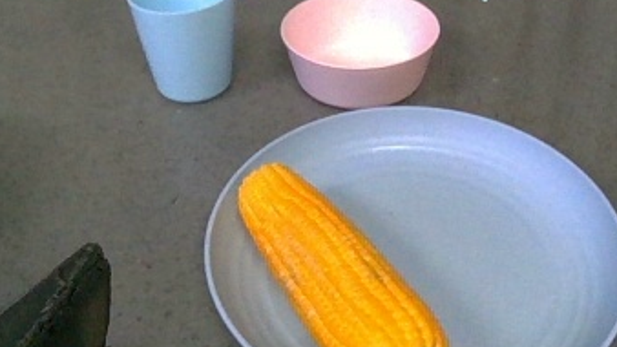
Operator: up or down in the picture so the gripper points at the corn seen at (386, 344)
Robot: down
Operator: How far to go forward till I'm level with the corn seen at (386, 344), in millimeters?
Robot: 141
